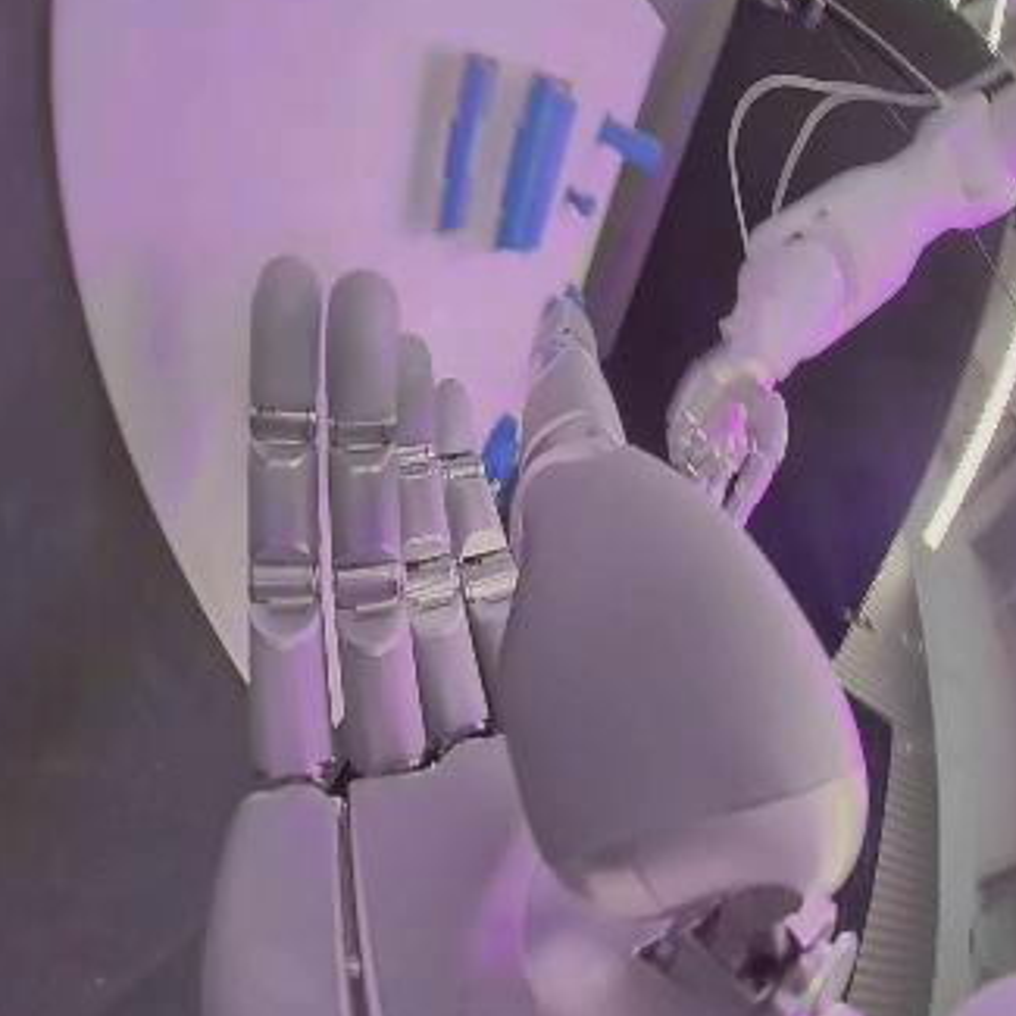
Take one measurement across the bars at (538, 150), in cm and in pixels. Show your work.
True span ≈ 6.4 cm
Edges: (514, 248), (556, 81)
Apparent span = sqrt((556 - 514)^2 + (248 - 81)^2) = 172 px
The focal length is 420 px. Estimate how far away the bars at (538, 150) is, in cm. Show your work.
Depth = focal length * true span / apparent span = 420 * 6.4 / 172 = 15.6 cm
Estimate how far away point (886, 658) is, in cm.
120.1
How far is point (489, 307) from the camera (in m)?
0.239
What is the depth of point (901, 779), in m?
0.988
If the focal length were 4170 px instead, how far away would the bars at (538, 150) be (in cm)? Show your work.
Depth = focal length * true span / apparent span = 4170 * 6.4 / 172 = 155.2 cm
